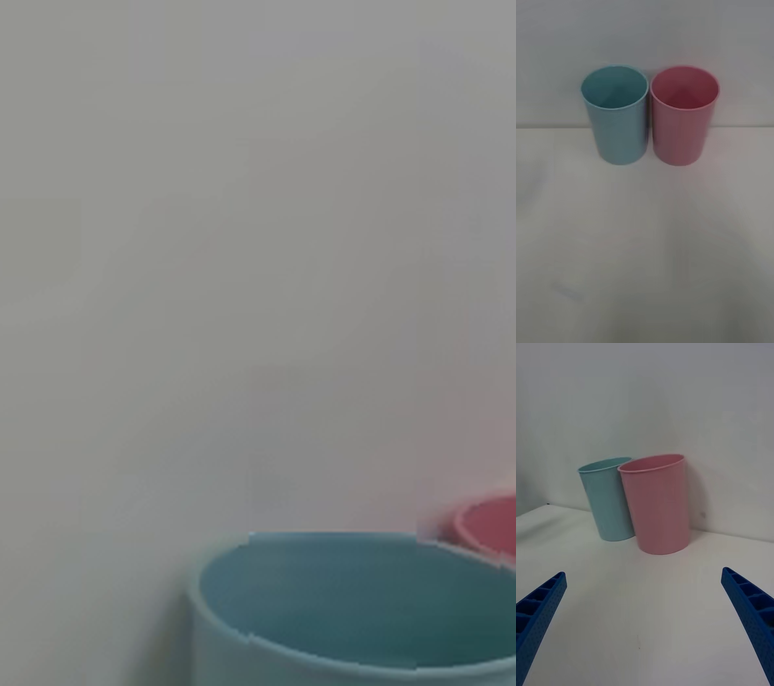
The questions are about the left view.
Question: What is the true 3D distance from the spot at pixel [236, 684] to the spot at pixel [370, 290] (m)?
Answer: approx. 0.221 m

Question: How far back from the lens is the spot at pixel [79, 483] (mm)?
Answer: approx. 448 mm

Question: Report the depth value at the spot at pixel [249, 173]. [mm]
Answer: approx. 481 mm

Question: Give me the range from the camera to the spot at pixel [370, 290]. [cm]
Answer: approx. 53.1 cm

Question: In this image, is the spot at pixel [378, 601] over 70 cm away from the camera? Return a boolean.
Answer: false

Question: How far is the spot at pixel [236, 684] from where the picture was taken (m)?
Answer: approx. 0.391 m

